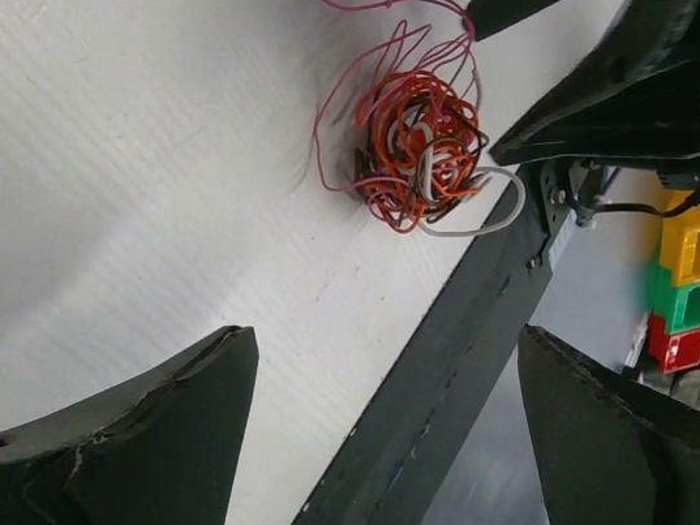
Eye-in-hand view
> From the camera's point of view, which is nearer: the surface at 583,391 or the surface at 214,163?
the surface at 583,391
> Depth estimate for the surface at 666,56, please.
153 mm
> Answer this for the image: the surface at 114,424 closer to the camera than the surface at 593,193?
yes
> How much distance separates the camera from the surface at 409,106?
234 mm
> how far away is the surface at 333,61 from the camera in this shot
233 mm
> Estimate the real-world distance between the surface at 409,106 and the surface at 666,56.
104 mm
